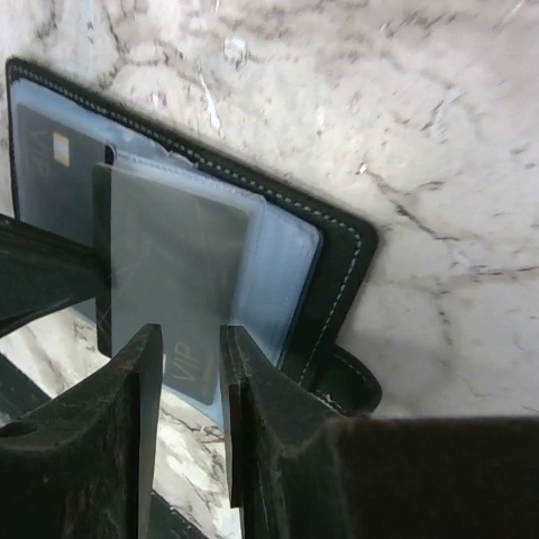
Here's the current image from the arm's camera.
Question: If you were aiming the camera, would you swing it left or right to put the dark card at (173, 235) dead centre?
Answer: Left.

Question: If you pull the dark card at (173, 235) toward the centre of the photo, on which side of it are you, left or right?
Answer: Right.

